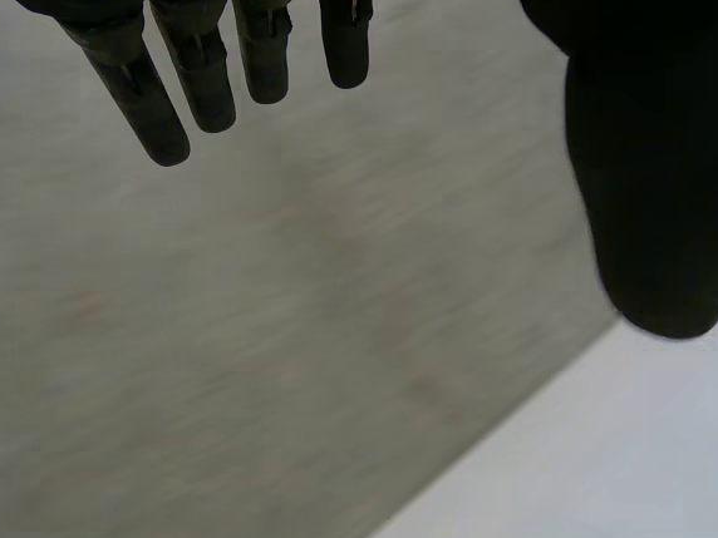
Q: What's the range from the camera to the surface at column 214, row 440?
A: Roughly 553mm.
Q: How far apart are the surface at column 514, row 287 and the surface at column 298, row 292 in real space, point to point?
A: Roughly 303mm.
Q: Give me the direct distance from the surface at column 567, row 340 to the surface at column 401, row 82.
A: Roughly 433mm.
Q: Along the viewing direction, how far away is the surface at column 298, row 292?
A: Roughly 598mm.
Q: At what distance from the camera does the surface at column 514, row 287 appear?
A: Roughly 687mm.
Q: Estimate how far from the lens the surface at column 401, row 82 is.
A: Roughly 670mm.
